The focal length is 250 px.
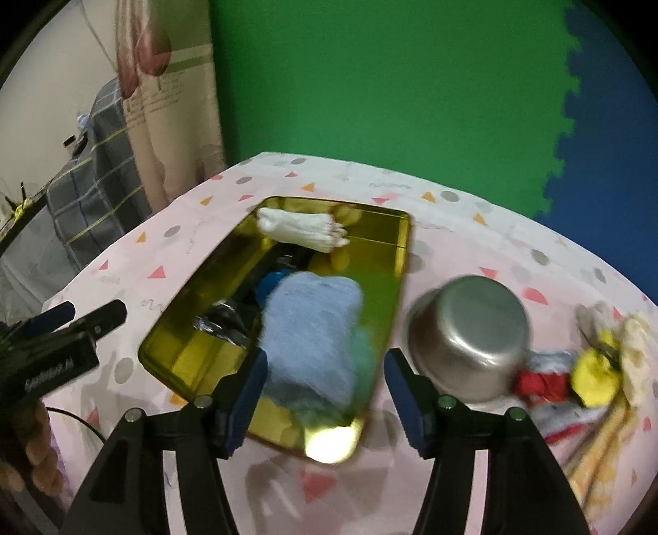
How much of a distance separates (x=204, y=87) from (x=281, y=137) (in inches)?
9.76

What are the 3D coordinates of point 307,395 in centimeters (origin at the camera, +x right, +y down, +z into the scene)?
(-0.8, 5.5, 11.7)

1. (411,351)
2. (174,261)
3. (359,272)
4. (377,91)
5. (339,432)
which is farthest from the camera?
(377,91)

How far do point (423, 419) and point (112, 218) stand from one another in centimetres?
84.9

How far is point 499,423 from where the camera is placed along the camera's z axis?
6.2cm

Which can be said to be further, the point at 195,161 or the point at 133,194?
the point at 133,194

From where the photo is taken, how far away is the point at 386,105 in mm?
345

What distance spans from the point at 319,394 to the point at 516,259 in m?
0.291

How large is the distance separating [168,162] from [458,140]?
0.572 metres

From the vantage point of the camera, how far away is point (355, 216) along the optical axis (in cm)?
27.0

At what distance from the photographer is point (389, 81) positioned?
1.016 ft

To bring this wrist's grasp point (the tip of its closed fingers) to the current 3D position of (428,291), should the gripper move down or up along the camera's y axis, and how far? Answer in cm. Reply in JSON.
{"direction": "up", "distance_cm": 2.9}

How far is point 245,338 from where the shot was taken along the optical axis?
171 millimetres

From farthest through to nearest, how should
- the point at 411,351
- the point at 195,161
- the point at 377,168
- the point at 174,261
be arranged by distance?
the point at 195,161 → the point at 377,168 → the point at 174,261 → the point at 411,351

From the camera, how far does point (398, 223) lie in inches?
9.84

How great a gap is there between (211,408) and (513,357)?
18.6 centimetres

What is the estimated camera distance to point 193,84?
38.5cm

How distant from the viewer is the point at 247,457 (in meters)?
0.144

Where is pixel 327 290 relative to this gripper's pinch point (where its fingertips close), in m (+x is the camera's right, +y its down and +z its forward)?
(0.001, -0.032, 0.049)

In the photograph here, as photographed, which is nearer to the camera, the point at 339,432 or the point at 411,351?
the point at 339,432

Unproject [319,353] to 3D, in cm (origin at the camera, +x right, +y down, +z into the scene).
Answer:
(-0.2, 3.6, 12.9)

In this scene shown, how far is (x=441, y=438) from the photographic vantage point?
0.062 metres

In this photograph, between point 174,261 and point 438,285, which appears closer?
point 438,285

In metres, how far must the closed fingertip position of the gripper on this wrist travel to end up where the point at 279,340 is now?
0.029

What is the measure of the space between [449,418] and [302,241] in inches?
8.20

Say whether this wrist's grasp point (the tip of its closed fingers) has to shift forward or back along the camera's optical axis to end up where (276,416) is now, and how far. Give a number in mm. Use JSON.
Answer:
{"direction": "forward", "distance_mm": 38}

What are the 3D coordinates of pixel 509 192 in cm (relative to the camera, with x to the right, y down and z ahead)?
(30.3, -15.0, 31.2)
